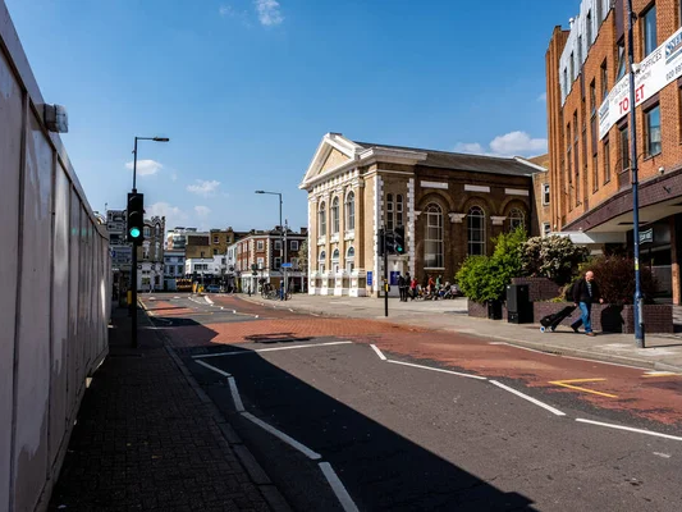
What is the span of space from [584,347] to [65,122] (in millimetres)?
12306

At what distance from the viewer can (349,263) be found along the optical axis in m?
50.6

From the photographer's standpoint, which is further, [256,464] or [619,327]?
[619,327]

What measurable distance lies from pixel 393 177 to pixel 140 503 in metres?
44.8

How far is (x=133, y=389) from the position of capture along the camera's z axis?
8596 millimetres

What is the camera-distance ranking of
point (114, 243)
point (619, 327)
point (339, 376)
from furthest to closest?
1. point (114, 243)
2. point (619, 327)
3. point (339, 376)

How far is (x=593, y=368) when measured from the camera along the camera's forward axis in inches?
425

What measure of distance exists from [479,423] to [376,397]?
180cm

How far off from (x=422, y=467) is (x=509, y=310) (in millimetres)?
15238

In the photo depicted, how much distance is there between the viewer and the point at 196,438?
5.98 m

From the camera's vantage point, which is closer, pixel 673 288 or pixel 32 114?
pixel 32 114

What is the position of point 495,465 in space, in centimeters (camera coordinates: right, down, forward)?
(141, 190, 517)

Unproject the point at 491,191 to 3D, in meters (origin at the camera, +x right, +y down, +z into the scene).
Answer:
(14.15, -6.06, 53.31)

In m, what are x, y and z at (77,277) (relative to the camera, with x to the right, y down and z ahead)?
(-2.81, 0.23, 5.98)

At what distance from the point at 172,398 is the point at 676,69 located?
1913cm

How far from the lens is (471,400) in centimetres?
778

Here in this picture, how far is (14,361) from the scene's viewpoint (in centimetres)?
286

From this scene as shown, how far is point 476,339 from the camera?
1568 centimetres

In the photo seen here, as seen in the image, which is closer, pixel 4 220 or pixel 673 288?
pixel 4 220

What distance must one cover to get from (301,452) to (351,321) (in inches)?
625

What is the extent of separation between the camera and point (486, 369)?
33.9 feet

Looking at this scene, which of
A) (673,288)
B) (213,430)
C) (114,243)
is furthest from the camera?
(114,243)

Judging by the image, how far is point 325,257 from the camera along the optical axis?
5508 centimetres
